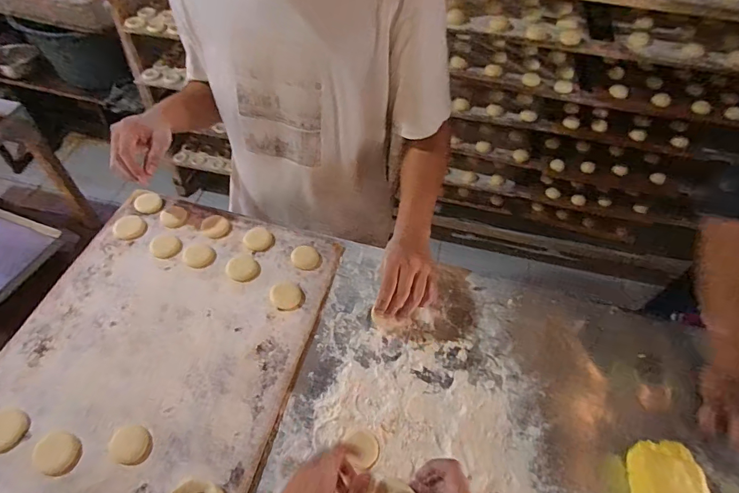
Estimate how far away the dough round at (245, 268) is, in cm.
71.9
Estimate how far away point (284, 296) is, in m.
0.67
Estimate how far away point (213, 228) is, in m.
0.76
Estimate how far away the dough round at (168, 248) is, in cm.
73.4
